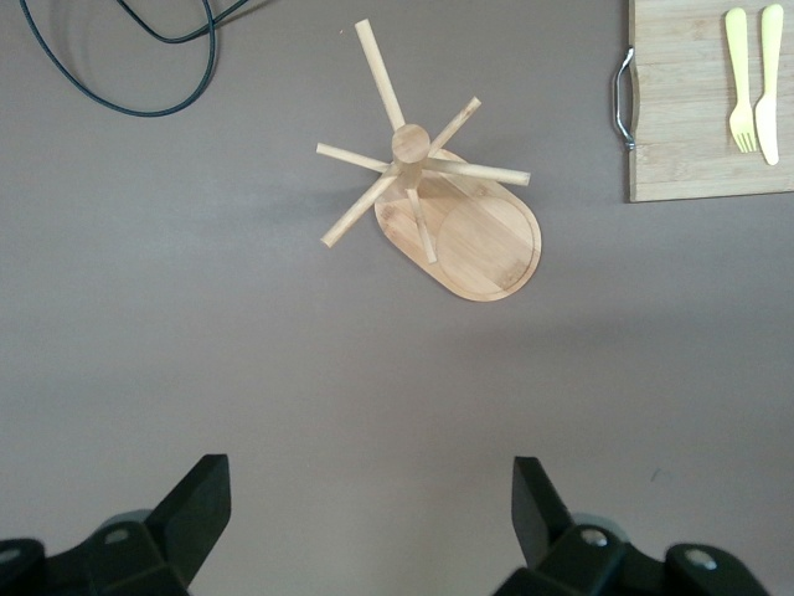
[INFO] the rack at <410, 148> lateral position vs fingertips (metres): right by 0.016
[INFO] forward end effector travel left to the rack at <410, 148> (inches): 5.9
